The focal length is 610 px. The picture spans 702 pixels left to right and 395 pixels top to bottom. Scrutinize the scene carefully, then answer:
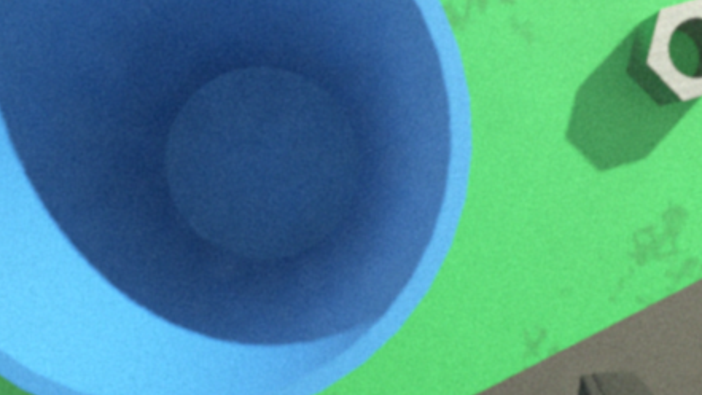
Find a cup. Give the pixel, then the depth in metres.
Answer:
[174,164], 0.175 metres

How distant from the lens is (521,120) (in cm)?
17.9

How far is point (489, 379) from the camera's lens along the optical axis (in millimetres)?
180

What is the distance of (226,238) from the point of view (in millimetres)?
176

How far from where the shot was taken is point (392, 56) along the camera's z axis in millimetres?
113

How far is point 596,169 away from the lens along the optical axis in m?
0.179

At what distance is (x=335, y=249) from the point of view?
0.502ft

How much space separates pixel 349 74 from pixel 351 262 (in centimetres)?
4.5

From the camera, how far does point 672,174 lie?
17.9 centimetres

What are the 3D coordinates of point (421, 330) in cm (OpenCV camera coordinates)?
(2.1, 4.0, 18.0)

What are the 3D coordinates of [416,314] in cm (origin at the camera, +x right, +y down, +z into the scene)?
(1.9, 3.5, 18.0)

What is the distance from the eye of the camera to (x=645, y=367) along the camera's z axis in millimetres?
179
